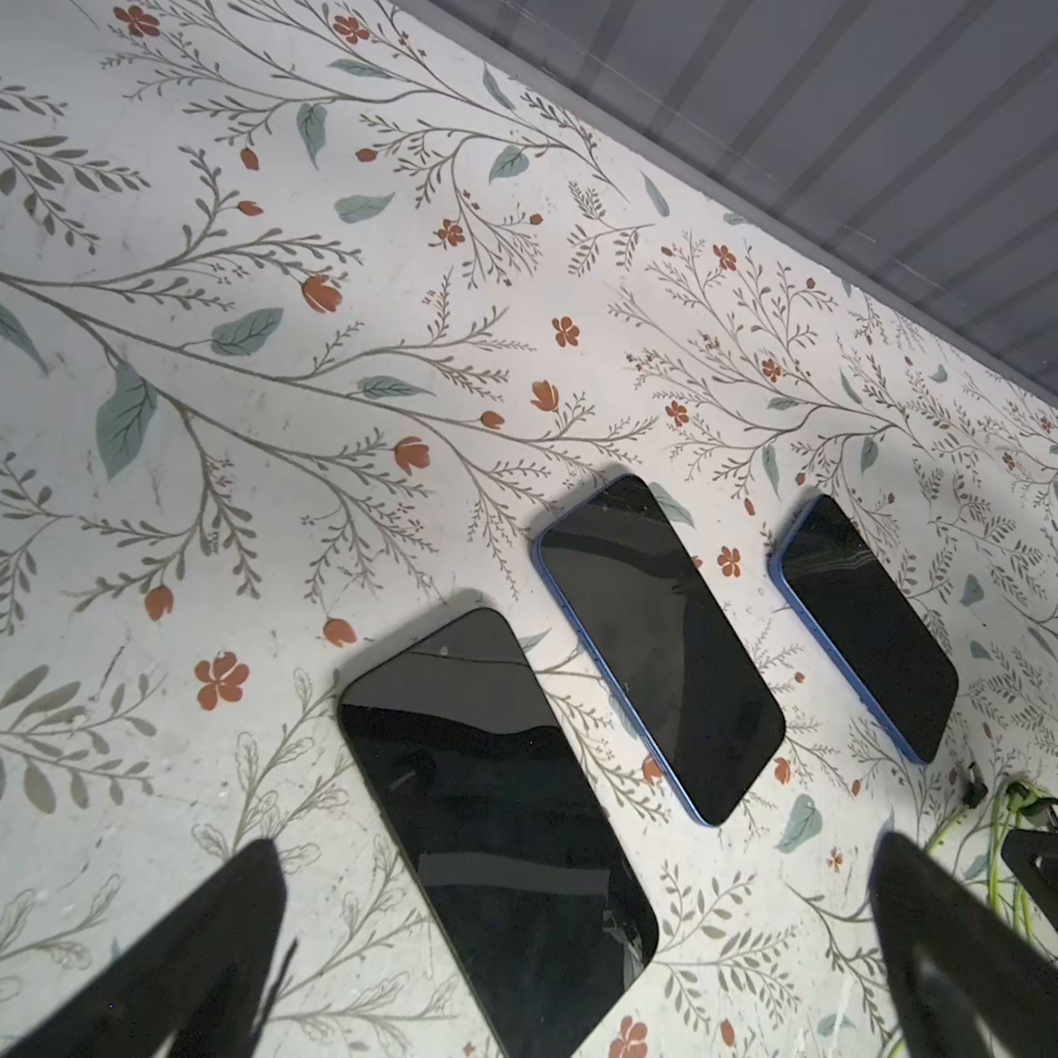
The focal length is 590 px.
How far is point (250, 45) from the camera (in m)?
0.270
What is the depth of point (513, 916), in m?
0.215
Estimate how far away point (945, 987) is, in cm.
7.7
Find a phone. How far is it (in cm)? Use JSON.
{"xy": [616, 567], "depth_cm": 27.3}
